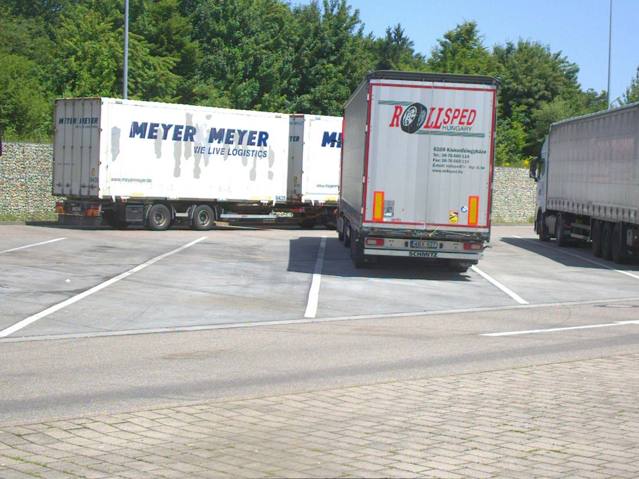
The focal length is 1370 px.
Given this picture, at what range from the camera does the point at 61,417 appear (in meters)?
9.51

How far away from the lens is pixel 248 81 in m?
56.5

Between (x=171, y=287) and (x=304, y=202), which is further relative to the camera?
(x=304, y=202)

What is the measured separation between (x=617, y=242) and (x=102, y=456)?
30.3 metres

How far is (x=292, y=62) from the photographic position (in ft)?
190

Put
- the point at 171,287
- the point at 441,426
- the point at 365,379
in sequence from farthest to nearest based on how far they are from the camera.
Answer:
the point at 171,287 → the point at 365,379 → the point at 441,426

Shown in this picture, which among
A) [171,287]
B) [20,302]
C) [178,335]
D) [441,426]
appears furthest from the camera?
[171,287]

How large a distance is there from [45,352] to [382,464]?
24.1 feet

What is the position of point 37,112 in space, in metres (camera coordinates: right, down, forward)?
(-10.01, -4.48, 48.82)

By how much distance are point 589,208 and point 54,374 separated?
97.5 ft

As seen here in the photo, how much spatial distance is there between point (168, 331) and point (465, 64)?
54233mm

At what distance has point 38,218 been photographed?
4517 centimetres

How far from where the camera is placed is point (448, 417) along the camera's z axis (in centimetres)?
920

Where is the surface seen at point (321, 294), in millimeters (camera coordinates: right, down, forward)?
(40, 902, 22694)

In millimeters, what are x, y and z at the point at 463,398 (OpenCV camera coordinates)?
(1052, 1161, 10012)

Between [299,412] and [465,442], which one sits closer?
[465,442]

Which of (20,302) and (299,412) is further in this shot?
(20,302)

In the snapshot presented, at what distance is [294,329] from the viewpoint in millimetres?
17083

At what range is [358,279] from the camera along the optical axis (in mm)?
25996

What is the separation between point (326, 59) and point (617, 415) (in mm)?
51287

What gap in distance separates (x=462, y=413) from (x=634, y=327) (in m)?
8.91

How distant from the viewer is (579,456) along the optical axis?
7937mm

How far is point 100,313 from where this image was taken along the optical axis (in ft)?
60.6
